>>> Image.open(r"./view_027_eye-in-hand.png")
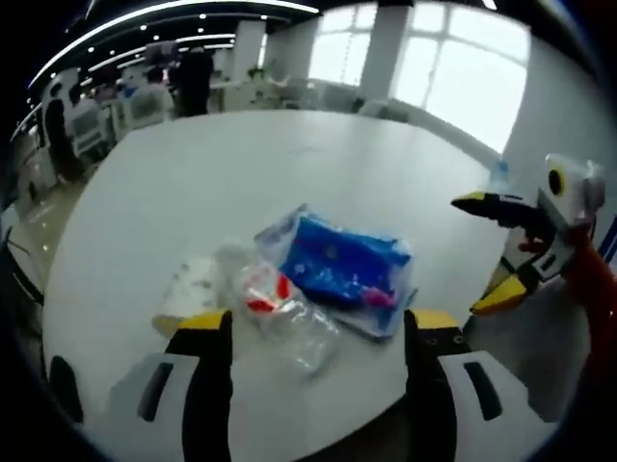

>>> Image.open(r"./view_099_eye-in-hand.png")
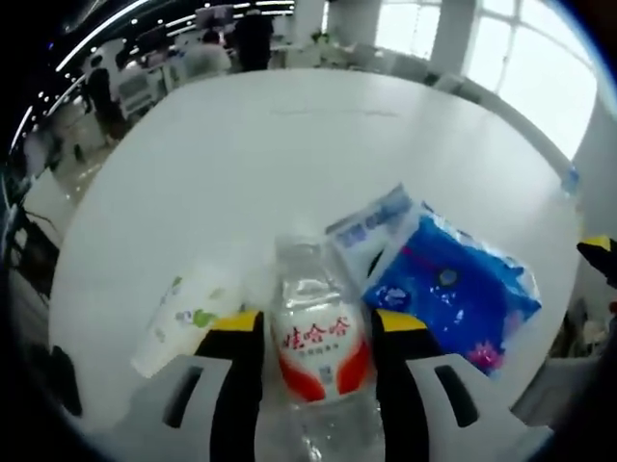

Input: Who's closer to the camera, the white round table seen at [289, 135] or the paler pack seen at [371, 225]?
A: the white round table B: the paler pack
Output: B: the paler pack
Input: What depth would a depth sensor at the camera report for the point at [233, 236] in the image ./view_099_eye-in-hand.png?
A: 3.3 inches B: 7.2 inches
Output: B: 7.2 inches
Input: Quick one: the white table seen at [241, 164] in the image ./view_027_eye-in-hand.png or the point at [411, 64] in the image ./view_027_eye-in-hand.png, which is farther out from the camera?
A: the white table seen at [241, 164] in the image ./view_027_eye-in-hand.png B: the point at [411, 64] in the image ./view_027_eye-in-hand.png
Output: B: the point at [411, 64] in the image ./view_027_eye-in-hand.png
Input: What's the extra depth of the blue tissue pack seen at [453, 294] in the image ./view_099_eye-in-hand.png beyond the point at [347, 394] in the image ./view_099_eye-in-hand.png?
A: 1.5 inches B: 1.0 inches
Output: A: 1.5 inches
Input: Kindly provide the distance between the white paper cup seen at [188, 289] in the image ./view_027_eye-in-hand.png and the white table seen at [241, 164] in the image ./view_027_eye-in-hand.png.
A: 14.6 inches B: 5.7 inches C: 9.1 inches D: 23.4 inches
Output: A: 14.6 inches
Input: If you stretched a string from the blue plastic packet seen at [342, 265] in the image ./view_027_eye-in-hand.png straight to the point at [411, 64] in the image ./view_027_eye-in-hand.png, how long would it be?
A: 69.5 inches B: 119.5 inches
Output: B: 119.5 inches
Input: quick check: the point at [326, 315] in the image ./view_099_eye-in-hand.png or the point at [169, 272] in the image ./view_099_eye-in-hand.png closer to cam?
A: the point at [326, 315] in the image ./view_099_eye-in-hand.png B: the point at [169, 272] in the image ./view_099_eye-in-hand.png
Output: A: the point at [326, 315] in the image ./view_099_eye-in-hand.png
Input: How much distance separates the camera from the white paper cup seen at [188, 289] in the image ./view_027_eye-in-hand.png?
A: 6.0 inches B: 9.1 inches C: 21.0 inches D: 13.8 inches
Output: A: 6.0 inches
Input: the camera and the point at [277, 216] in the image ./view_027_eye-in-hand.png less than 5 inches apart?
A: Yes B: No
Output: B: No
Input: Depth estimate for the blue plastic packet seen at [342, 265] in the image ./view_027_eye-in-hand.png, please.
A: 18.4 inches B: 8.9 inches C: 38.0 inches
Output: B: 8.9 inches
